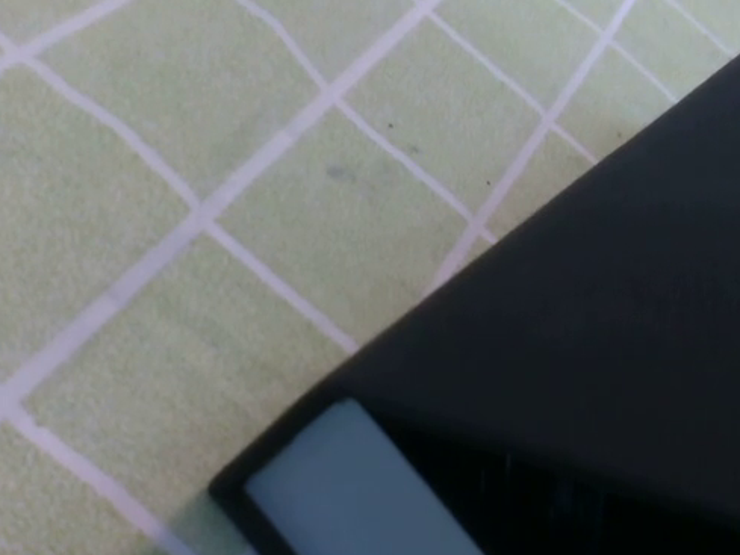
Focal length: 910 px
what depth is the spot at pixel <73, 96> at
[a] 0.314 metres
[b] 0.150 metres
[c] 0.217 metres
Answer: b
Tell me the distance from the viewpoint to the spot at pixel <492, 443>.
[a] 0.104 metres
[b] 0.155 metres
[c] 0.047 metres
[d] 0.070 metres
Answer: a
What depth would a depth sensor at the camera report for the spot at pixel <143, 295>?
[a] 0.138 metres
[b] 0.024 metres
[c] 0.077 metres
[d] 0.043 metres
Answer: a
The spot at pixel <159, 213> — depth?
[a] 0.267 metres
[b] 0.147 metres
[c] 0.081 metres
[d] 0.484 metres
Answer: b
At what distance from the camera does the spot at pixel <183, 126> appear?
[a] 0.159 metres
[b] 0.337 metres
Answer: a
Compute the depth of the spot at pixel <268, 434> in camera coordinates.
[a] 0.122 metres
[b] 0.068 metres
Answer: a
